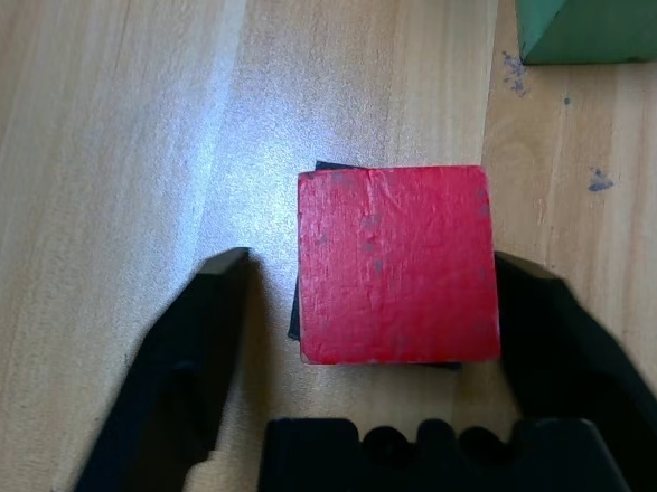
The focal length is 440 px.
* **camera-to-red matte cube seen at (399,263) distance:** 9 cm.
* **straight-line distance point (217,132) to the tabletop seen at (202,110):** 1 cm.
* **depth of point (563,319):** 9 cm.
* **extra depth of point (316,138) over point (184,401):** 5 cm.
* **depth of the tabletop seen at (202,110):** 14 cm.
* **range to point (609,410):** 8 cm.
* **3D distance between the red matte cube seen at (399,263) and point (563,319):** 4 cm.
